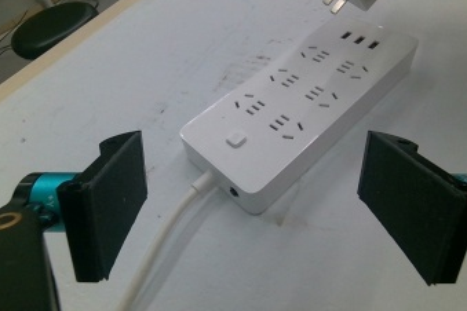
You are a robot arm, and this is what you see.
Q: How wide is the white power strip from the gripper's point of view?
A: approximately 9.1 cm
Q: What is the distance between the camera and the white power strip?
A: approximately 23.5 cm
